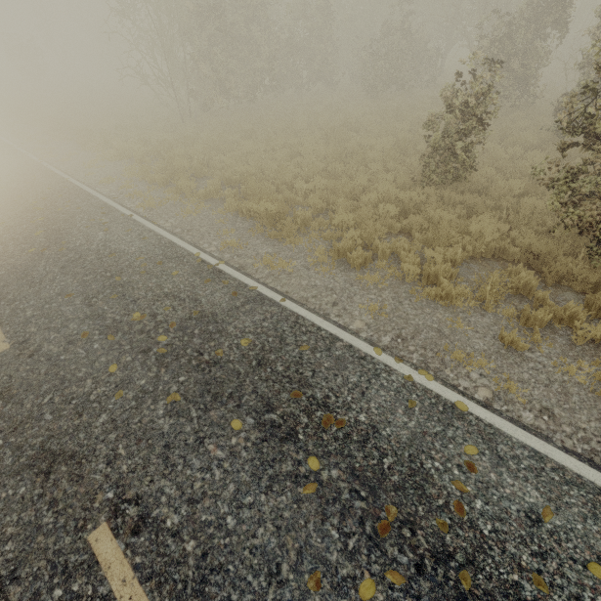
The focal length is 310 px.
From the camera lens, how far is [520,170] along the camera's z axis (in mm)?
9416

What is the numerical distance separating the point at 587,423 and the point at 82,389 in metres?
6.48

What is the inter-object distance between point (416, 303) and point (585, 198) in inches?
137

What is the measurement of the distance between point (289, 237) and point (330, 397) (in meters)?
4.42

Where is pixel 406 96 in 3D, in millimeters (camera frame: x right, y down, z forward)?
(6395, -12382, 18867)

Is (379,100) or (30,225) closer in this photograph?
(30,225)

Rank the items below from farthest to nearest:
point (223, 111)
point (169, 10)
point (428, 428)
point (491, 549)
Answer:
1. point (223, 111)
2. point (169, 10)
3. point (428, 428)
4. point (491, 549)

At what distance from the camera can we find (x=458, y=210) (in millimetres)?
7776

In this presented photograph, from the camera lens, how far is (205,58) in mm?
16211

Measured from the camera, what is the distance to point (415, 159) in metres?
9.93

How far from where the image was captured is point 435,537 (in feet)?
9.51

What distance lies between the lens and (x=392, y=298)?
574cm

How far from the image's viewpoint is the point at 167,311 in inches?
212

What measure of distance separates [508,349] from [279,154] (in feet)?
33.3

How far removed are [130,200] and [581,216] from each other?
11128mm

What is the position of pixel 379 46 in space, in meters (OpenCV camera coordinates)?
(4.61, -14.81, 18.09)

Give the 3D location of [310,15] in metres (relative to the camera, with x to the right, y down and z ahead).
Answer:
(0.58, -16.93, 18.36)

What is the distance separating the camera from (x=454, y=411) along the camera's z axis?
3.87 m

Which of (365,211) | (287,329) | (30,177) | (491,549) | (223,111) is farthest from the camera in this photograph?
(223,111)

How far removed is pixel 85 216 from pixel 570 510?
35.9 feet

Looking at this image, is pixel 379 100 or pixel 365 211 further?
pixel 379 100

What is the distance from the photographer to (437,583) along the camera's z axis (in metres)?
2.66

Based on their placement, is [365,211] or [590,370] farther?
[365,211]
